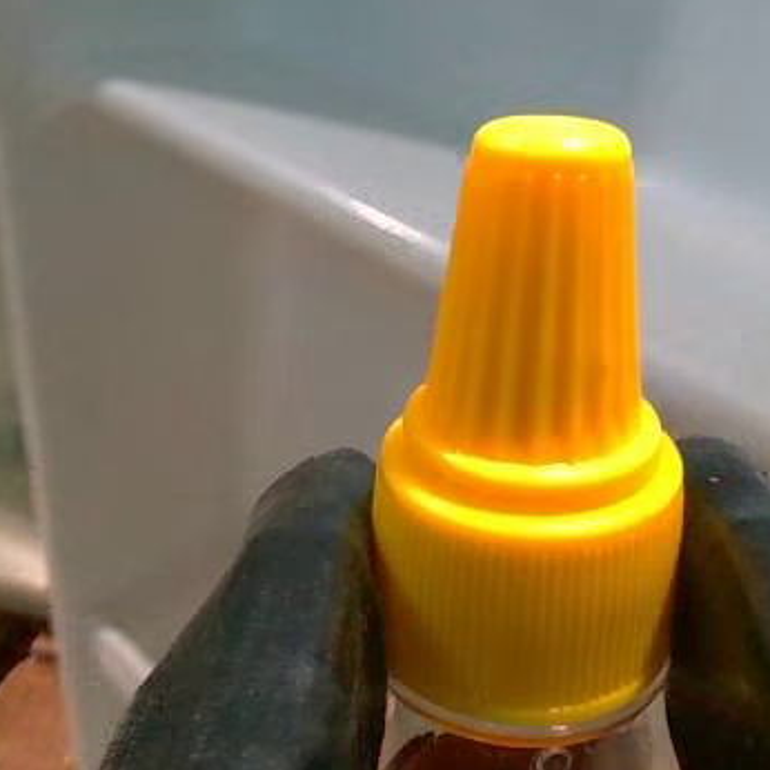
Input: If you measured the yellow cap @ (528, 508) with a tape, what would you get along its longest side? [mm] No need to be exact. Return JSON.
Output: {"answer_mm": 50}
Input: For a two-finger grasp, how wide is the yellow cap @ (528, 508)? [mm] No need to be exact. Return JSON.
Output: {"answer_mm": 22}
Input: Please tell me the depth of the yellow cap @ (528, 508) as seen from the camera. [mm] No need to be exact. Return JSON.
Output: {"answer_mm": 70}
